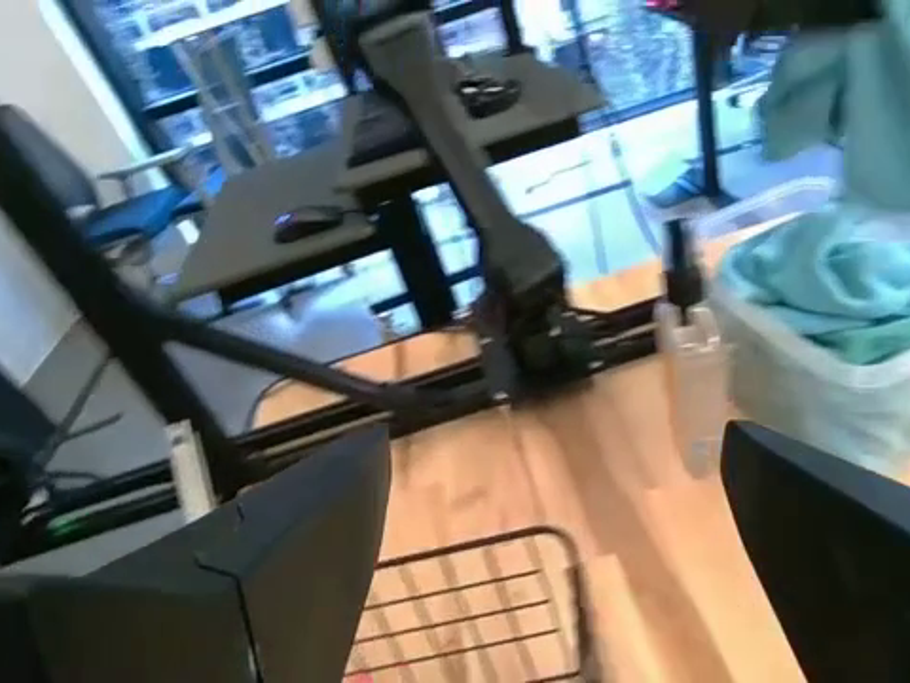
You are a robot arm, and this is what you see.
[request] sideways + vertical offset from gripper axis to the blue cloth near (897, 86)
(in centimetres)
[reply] Right by 20.6 cm, up by 6.9 cm.
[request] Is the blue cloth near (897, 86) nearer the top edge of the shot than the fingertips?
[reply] Yes.
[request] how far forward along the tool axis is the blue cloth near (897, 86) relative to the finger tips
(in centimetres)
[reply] 27.1 cm.
